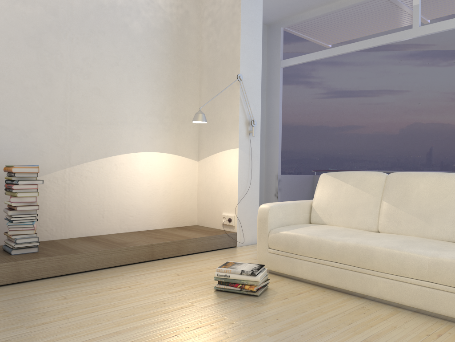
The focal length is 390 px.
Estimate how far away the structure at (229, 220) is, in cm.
442.5
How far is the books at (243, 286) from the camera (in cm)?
280.6
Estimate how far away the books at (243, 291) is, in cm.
281.6
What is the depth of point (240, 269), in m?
2.805
